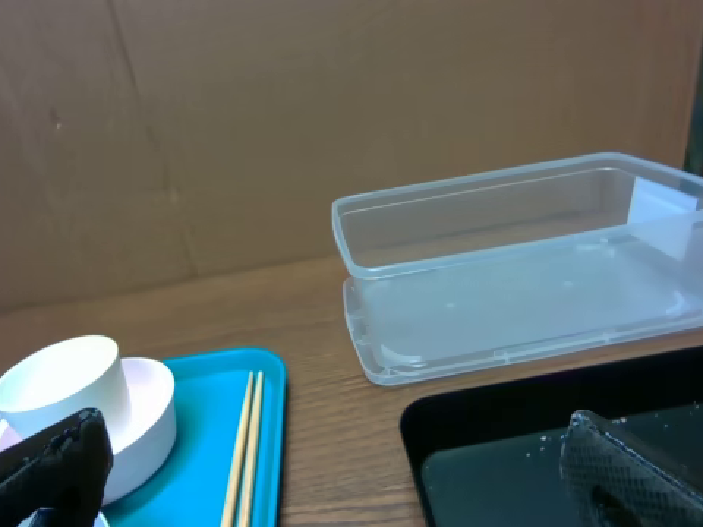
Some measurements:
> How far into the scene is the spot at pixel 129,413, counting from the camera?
Around 323mm.
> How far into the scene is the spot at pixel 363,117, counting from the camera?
Around 575mm.
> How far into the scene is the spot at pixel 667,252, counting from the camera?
Around 383mm.
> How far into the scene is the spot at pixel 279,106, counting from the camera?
Around 557mm.
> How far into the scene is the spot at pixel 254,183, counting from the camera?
Around 597mm.
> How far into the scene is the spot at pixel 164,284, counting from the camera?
Around 641mm.
